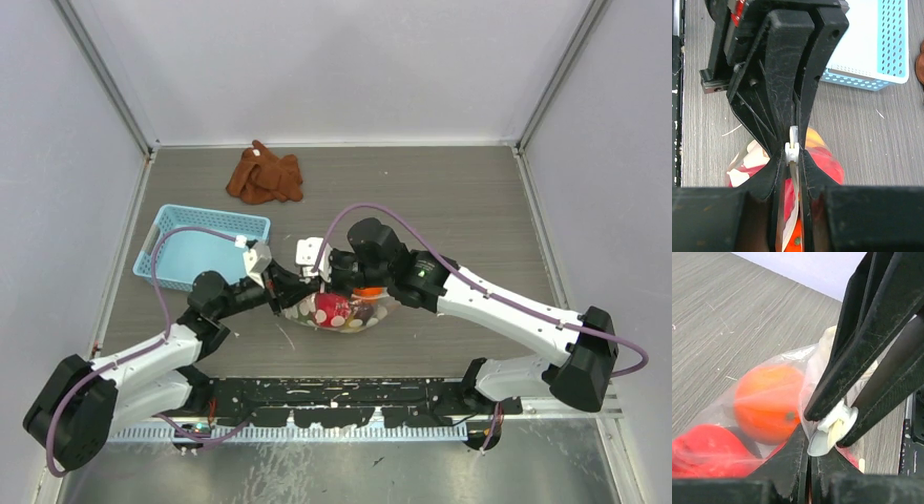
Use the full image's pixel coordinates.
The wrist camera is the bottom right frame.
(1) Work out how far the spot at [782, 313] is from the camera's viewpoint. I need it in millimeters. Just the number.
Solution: 598
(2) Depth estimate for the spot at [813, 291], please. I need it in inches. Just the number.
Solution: 27.9
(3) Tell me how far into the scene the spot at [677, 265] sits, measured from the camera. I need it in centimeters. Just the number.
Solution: 61.9
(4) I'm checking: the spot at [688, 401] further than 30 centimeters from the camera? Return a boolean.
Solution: True
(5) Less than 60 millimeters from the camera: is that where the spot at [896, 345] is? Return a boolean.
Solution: False
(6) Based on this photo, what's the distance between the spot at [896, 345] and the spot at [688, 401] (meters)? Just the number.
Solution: 0.324
